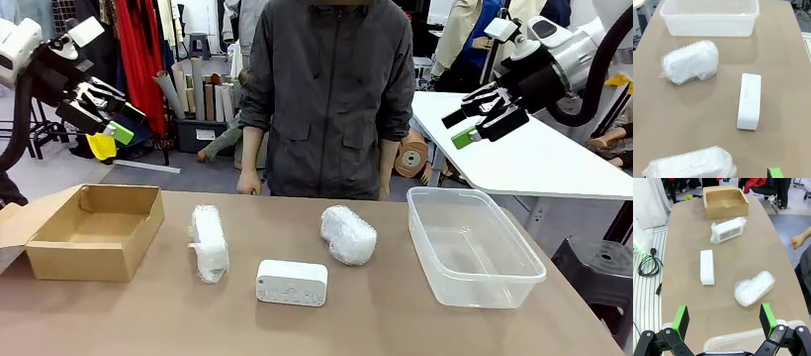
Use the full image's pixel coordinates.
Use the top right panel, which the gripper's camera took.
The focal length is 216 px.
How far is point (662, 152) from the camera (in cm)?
51.1
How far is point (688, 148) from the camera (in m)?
0.511
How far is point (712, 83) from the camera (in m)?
0.608
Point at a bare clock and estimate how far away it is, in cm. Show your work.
Position in the image: (749, 99)
Opposite edges: (739, 101), (760, 103)
Apparent size = sqrt((760 - 739)^2 + (103 - 101)^2) = 21 px
Physical size: about 4.7 cm
Distance = focal length * physical size / apparent size = 216 * 4.7 / 21 = 48.3 cm
